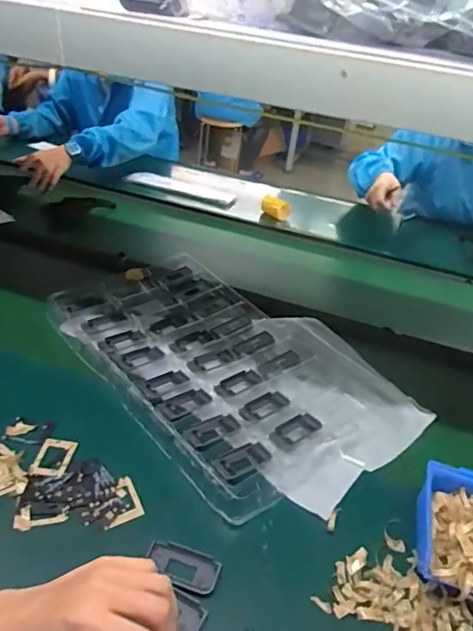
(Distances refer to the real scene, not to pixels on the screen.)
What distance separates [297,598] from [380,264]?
0.786 meters

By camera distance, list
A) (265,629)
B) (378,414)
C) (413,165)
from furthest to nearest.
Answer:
(413,165) → (378,414) → (265,629)

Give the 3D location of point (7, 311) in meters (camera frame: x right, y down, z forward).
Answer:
(-0.384, -0.007, 0.832)

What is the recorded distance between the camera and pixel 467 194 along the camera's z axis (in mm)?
1355

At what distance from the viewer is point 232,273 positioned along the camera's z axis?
1.130 metres

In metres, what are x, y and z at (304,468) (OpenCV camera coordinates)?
(0.085, 0.191, 0.620)

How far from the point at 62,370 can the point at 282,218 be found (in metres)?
0.754

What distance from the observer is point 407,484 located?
0.628 meters

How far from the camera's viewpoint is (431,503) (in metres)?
0.554

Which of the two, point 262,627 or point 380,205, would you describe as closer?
point 262,627

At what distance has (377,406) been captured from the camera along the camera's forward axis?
73.5cm

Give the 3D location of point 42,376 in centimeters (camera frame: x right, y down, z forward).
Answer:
(-28.3, 8.8, 72.2)

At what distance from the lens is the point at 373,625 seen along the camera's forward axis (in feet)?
1.599

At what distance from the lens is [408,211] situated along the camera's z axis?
4.736 ft

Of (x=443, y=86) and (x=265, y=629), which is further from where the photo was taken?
(x=265, y=629)

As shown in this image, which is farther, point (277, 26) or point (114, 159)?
point (114, 159)

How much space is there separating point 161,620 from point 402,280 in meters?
0.921

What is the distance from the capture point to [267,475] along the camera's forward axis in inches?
23.69

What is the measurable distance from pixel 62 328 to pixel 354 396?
1.586 feet

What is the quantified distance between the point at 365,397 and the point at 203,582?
36.7cm

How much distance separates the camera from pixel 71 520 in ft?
1.791

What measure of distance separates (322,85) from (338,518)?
45.7 cm

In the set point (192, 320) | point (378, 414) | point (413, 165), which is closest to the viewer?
point (378, 414)
